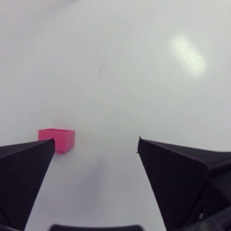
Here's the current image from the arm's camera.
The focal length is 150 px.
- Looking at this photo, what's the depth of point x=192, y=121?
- 0.165 m.
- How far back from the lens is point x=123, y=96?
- 0.166 m.
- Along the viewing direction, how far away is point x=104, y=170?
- 0.164 m.
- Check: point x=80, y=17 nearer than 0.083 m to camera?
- Nope.
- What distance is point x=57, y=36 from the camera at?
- 0.169 m.
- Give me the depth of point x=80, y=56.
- 0.168 m.
